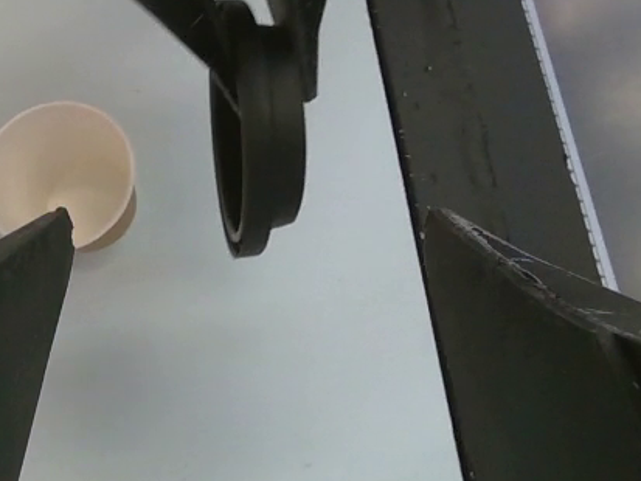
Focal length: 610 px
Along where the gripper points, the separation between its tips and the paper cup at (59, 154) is 18.0 centimeters.
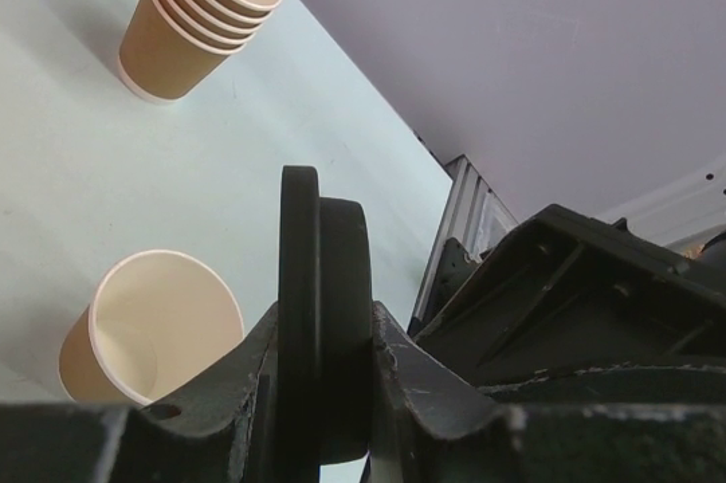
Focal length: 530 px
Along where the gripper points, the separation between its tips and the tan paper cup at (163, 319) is 10.2 centimeters.
